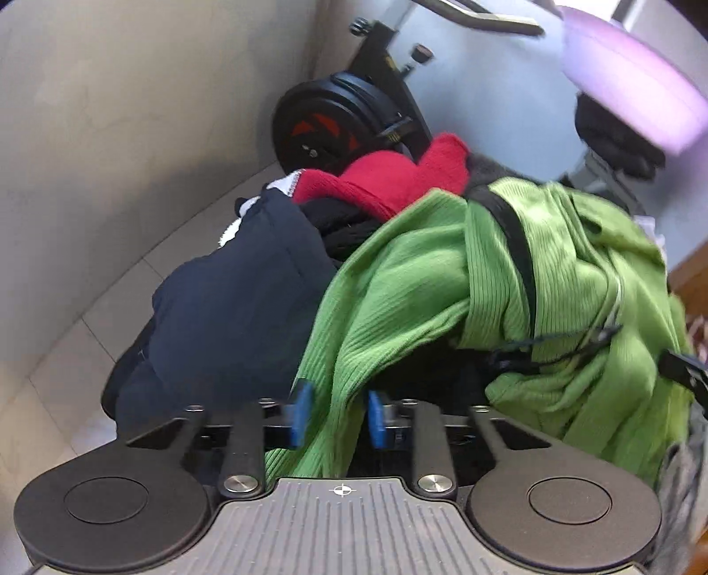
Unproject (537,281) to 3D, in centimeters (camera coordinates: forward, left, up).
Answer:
(13.9, -9.7, 1.4)

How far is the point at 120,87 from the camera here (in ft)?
1.651

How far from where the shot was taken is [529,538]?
0.039m

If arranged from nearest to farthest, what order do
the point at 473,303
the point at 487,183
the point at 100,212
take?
the point at 473,303 → the point at 487,183 → the point at 100,212

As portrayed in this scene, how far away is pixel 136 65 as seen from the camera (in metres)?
0.493

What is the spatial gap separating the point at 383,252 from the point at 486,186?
2.97 inches

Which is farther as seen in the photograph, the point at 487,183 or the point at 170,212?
the point at 170,212

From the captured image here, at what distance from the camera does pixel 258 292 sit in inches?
7.48

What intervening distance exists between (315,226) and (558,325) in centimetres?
17.3

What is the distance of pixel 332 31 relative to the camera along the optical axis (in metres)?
0.847

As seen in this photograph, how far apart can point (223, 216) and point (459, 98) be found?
0.896 m

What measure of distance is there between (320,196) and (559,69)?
0.865 meters

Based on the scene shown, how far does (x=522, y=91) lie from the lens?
2.232ft

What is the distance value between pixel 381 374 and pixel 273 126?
997 millimetres

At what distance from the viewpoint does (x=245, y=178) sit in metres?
1.184

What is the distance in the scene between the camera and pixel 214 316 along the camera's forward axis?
18.9 centimetres

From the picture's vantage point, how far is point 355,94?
0.700m

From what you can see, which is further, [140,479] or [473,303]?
[473,303]

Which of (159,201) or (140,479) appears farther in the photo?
(159,201)

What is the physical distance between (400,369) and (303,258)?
0.297ft

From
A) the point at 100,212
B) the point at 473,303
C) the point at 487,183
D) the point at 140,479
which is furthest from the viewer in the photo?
the point at 100,212

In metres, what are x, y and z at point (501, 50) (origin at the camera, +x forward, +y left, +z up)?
(0.632, -0.465, 0.734)

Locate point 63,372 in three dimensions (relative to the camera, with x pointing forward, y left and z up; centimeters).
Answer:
(72.4, 81.8, -18.7)
